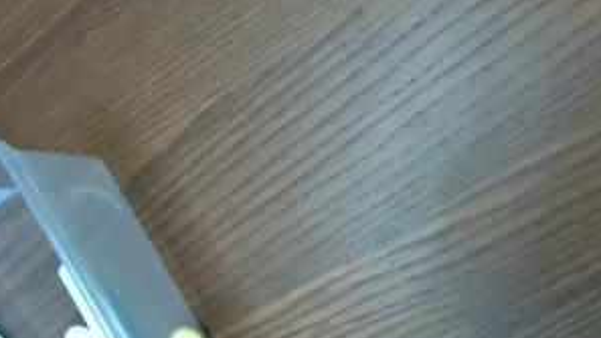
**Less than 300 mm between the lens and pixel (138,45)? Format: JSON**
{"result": false}

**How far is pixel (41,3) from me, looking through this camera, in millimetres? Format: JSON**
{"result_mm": 427}

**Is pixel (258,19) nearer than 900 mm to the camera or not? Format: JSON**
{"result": true}

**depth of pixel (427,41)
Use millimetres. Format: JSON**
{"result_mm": 360}

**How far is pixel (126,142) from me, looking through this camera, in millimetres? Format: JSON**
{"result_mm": 414}

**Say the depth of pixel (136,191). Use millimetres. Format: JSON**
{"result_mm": 413}

